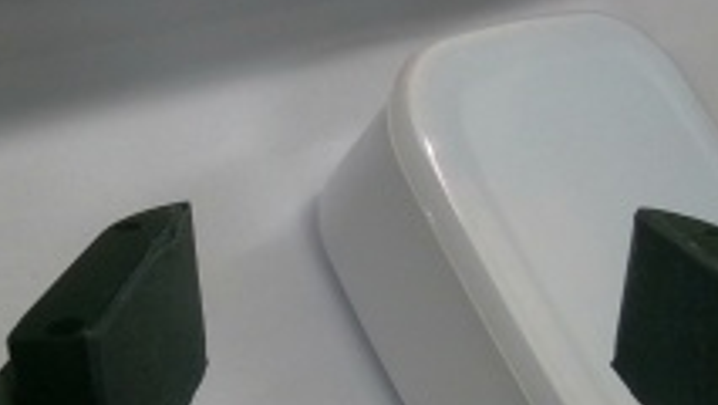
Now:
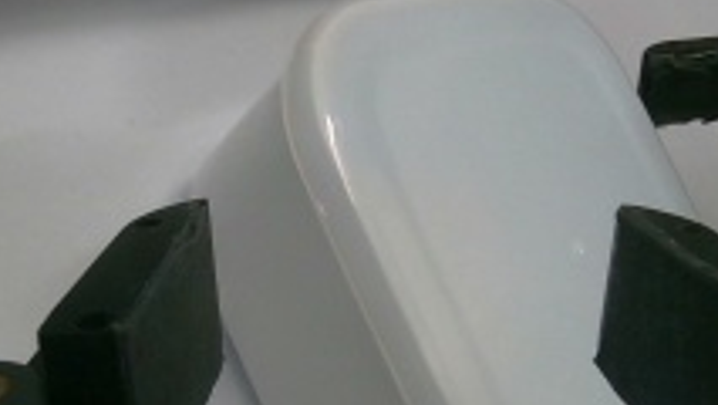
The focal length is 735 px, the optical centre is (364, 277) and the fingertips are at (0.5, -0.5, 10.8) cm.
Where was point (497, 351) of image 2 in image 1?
[577, 316]
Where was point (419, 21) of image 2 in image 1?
[494, 52]
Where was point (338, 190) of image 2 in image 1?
[441, 199]
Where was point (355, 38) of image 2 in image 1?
[445, 69]
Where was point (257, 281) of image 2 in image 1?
[379, 273]
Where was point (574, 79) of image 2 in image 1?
[640, 88]
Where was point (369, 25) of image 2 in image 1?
[456, 57]
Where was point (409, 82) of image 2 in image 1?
[489, 103]
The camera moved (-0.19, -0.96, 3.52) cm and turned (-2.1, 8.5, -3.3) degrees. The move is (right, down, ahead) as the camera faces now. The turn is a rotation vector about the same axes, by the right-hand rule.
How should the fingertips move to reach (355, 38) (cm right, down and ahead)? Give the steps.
Match in image 1: (445, 69)
Lens distortion: small
Without the rotation = (445, 69) rotated by (2.1, -8.5, 3.3) degrees = (349, 43)
Parallax in x = 349 − 355 = -6 px, too small to triangulate
Estimated depth ≈ 13.2 cm
Right of the camera = (x − centre x) × depth ÷ focal length = (355 − 364) × 13.2 ÷ 735 = -0.2 cm
Down from the camera = (y − centre y) × depth ÷ focal length = (38 − 277) × 13.2 ÷ 735 = -4.3 cm
Offset = (right, down, depth) − fingertips = (-0.2, -4.3, 13.2) − (0.5, -0.5, 10.8) = (-0.7, -3.8, 2.4) cm
Between the fingers? no
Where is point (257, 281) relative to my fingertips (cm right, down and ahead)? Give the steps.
Match in image 1: (379, 273)
Lens distortion: small
Without the rotation = (379, 273) rotated by (2.1, -8.5, 3.3) degrees = (270, 244)
Parallax in y = 244 − 281 = -37 px
Pixels from centre = 244 − 277 = -33 px
Depth = (focal length × move down − pixels from centre × move ahead) ÷ parallax = (735 × (-0.96) − (-33) × 3.52) ÷ (-37) = (-705.6 − (-116.16)) ÷ (-37) = -589.44 ÷ (-37) = 15.9 cm
Right of the camera = (x − centre x) × depth ÷ focal length = (257 − 364) × 15.9 ÷ 735 = -2.3 cm
Down from the camera = (y − centre y) × depth ÷ focal length = (281 − 277) × 15.9 ÷ 735 = 0.1 cm
Offset = (right, down, depth) − fingertips = (-2.3, 0.1, 15.9) − (0.5, -0.5, 10.8) = (-2.8, 0.6, 5.1) cm
Between the fingers? no
